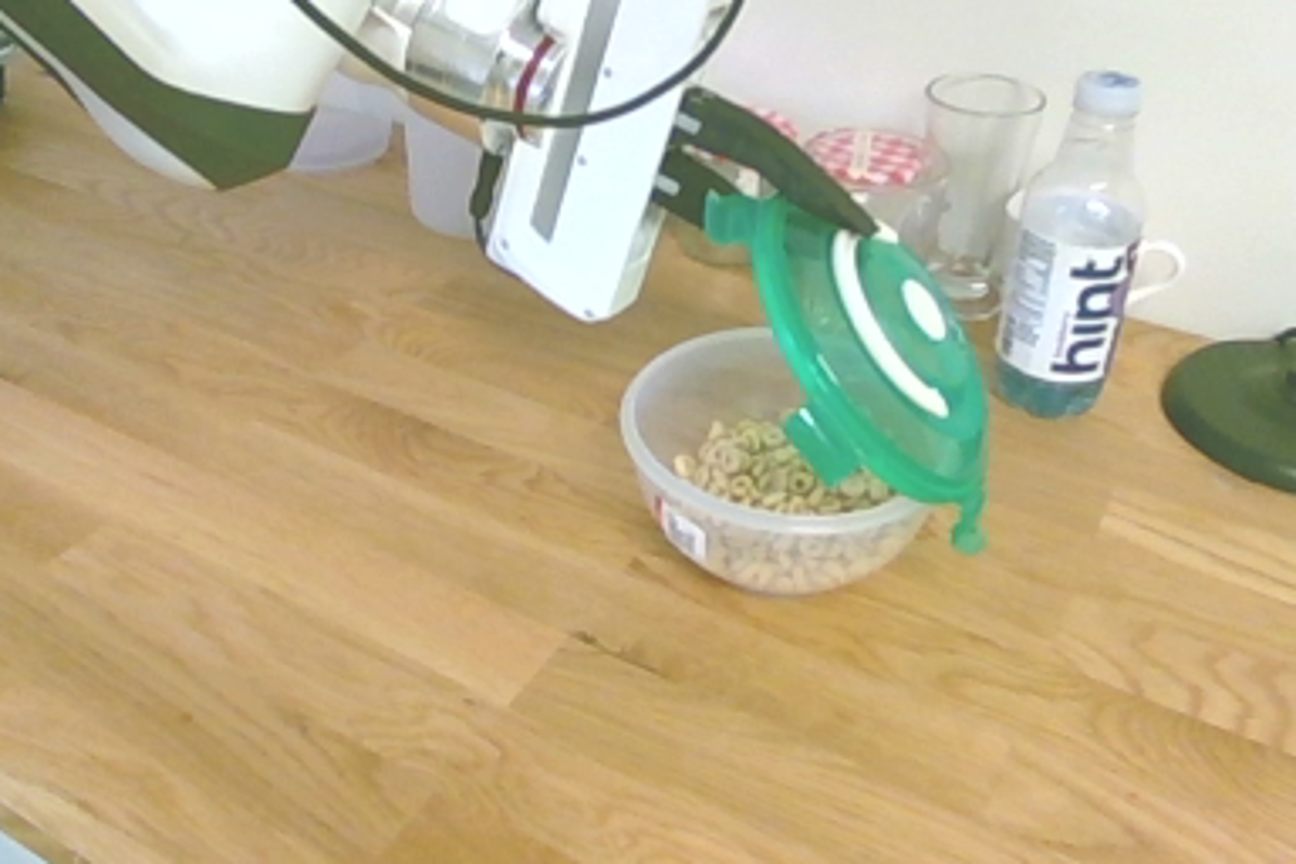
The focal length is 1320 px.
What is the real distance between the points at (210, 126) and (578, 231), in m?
0.179
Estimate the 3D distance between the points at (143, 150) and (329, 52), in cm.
8.8
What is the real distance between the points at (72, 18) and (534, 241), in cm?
24.7
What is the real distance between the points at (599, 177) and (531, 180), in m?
0.038
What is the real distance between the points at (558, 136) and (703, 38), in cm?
8.2
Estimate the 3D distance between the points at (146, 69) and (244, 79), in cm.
4.5
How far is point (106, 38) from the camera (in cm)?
48.3
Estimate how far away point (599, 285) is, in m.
0.631
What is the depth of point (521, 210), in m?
0.640
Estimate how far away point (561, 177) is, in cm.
62.4
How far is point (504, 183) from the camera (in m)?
0.640
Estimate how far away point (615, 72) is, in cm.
58.8
